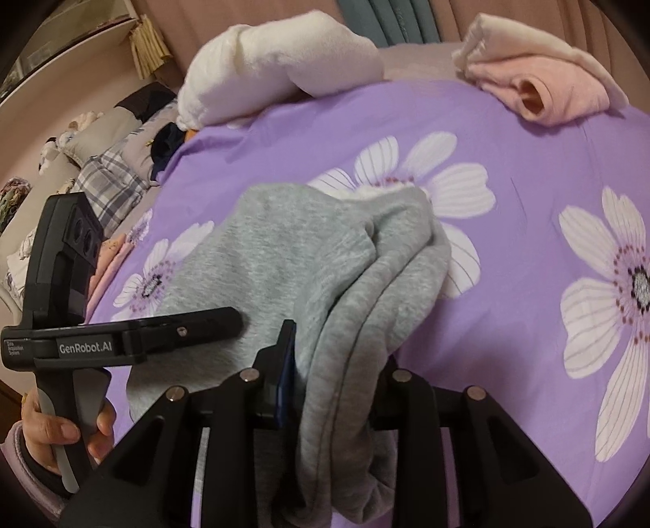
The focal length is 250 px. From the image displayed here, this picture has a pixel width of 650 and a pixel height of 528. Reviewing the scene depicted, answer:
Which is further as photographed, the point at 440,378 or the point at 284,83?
the point at 284,83

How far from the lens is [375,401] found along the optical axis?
0.073m

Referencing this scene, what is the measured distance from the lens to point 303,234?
0.151 meters

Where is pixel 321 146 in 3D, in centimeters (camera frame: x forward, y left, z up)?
(33.1, 0.7, 17.2)

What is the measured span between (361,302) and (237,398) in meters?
0.055

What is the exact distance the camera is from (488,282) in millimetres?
146

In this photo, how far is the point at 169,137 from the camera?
20.78 inches

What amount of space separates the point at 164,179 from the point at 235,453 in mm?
649

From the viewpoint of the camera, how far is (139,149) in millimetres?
658

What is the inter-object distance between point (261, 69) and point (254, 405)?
0.437 metres

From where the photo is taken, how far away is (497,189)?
7.61 inches

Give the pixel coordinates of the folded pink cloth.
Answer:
[540,89]

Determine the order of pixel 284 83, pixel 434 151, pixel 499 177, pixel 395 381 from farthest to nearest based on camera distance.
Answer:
pixel 284 83, pixel 434 151, pixel 499 177, pixel 395 381

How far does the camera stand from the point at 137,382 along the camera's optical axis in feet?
0.341

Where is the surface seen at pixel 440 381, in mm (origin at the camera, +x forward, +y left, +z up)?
(122, -66, -67)

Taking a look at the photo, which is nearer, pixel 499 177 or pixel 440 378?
pixel 440 378

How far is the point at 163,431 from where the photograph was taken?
0.048m
